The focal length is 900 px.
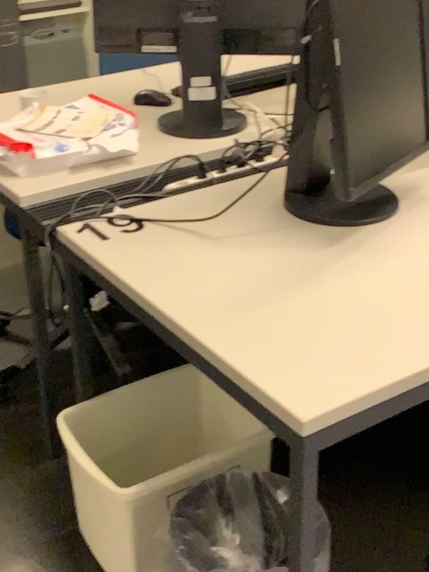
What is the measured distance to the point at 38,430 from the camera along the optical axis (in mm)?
2408

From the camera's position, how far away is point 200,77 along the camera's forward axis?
227 centimetres

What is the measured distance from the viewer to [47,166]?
2072 millimetres

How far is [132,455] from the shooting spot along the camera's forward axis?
6.69 ft

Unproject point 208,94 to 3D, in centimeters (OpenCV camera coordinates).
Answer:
(-2, -52, 243)

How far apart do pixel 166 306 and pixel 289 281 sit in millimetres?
236

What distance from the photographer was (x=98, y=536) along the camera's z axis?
1.88 m

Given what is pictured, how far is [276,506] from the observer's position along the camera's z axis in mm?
1829

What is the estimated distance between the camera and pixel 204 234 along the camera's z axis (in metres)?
1.79

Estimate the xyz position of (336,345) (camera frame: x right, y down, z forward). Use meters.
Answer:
(0.19, 0.09, 1.42)

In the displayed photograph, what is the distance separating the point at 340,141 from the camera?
65.1 inches

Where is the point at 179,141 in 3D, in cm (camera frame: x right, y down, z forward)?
(-9, -37, 229)

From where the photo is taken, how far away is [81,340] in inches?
89.6
